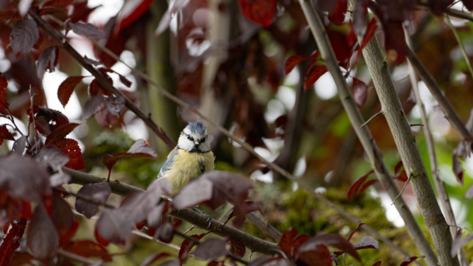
In this photo, does point [423, 191] lie less than 30 centimetres from the point the shot was taken from?
no

How far into the scene is point [390, 35], counting from the camera?
Point [390, 35] has a depth from the camera of 46.3 centimetres.

Along the viewing direction, how far away is the dark red leaf at [129, 213]?
Seen from the camera, the dark red leaf at [129, 213] lies at a depth of 46.3 centimetres.

What is the distance between the camera and point [219, 184]?
Seen from the camera, point [219, 184] lies at a depth of 46.0 centimetres.

What distance is point [31, 32] from the camera at?
From the lens, point [31, 32] is about 56.6 centimetres away.

How far is it from point [423, 191] over to the dark red leaf at [129, 213]?
The vector from point [423, 191] to the dark red leaf at [129, 213] has a length of 23.6 centimetres.

Between point [390, 35] and point [31, 32], how far is it?
In the real scene, point [31, 32] and point [390, 35] are separated by 28.0 centimetres, point to point.

